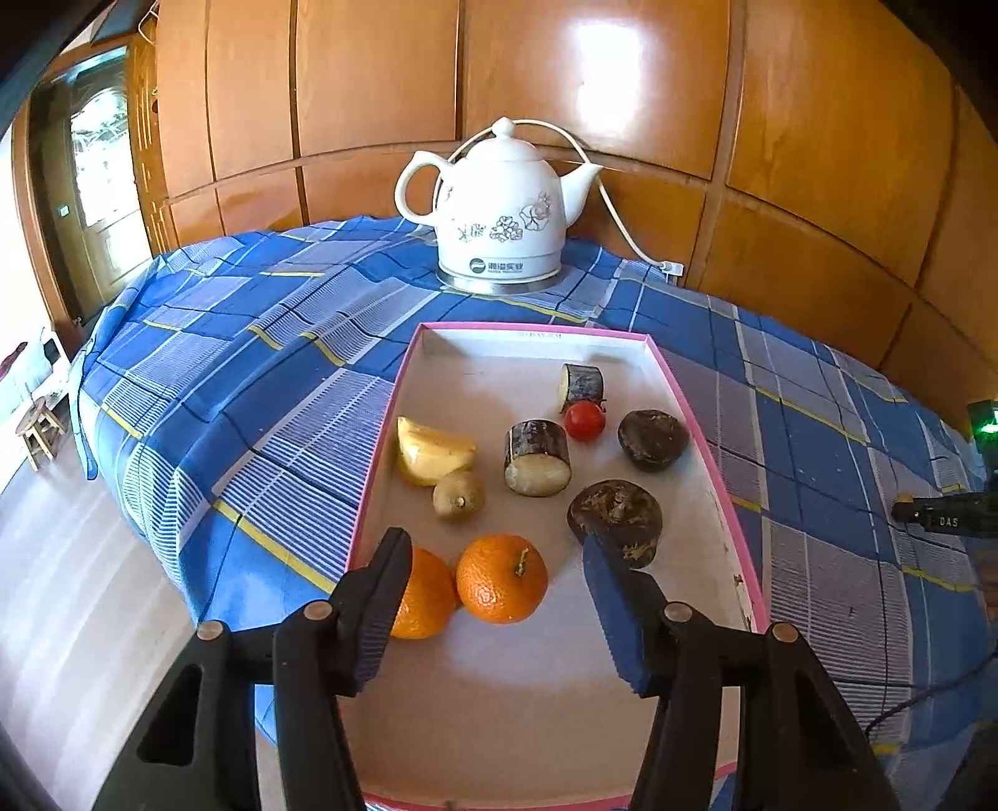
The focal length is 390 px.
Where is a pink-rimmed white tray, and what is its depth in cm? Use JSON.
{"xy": [543, 334], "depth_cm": 29.4}
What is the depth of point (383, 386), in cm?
28.3
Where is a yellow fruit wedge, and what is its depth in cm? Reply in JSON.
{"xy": [434, 459], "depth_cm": 20.1}
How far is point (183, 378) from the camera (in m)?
0.29
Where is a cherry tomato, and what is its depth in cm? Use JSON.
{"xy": [585, 420], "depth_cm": 23.3}
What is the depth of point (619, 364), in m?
0.30
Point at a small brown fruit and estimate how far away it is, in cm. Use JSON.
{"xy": [459, 496], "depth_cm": 18.6}
